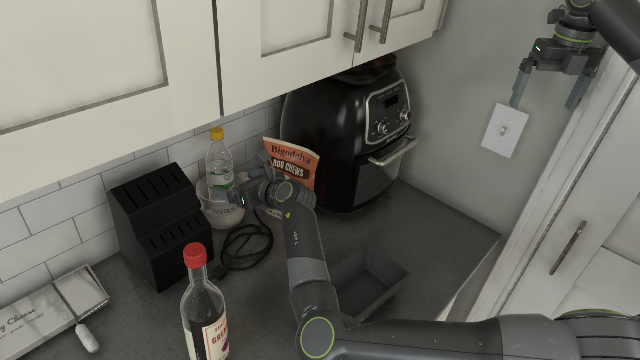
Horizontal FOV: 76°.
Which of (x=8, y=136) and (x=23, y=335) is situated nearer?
(x=8, y=136)

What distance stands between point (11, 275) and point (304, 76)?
690mm

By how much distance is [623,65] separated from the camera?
79.1 centimetres

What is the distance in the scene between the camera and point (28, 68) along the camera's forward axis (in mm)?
391

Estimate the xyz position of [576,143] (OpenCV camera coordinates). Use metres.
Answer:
(0.565, -0.080, 0.902)

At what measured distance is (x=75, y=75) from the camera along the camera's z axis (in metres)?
0.426

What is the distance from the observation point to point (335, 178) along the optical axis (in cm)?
103.0

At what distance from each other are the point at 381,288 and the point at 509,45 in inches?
24.56

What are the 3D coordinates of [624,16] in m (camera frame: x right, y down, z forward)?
(0.487, -0.261, 0.655)

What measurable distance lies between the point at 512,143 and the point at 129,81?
873mm

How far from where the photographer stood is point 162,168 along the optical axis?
87.8 cm

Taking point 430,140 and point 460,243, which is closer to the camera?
point 460,243

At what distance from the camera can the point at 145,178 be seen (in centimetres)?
85.1

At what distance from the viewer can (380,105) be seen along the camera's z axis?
97.1 cm

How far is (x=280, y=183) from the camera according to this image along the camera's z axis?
2.855 feet

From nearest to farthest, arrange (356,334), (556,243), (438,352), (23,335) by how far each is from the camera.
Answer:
(438,352) → (356,334) → (23,335) → (556,243)

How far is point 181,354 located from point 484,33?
3.113 feet

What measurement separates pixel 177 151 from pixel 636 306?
3.771ft

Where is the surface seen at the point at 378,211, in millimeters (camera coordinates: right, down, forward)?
(167, 90, 1167)

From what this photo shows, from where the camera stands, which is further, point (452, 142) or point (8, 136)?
point (452, 142)

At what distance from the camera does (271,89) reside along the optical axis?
2.113 ft

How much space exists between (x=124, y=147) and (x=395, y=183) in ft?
3.000

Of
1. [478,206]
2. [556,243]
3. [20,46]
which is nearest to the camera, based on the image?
[20,46]
